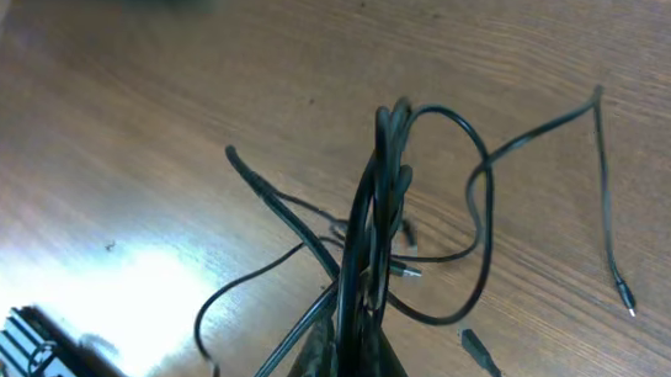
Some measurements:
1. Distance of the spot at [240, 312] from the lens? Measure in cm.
43.1 centimetres
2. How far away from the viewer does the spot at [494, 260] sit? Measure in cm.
34.3 centimetres
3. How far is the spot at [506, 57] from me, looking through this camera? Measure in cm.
37.1 centimetres
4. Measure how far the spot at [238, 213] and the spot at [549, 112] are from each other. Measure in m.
0.333 metres
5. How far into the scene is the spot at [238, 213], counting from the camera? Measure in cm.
45.4 centimetres
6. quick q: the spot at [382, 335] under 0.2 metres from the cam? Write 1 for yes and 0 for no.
1
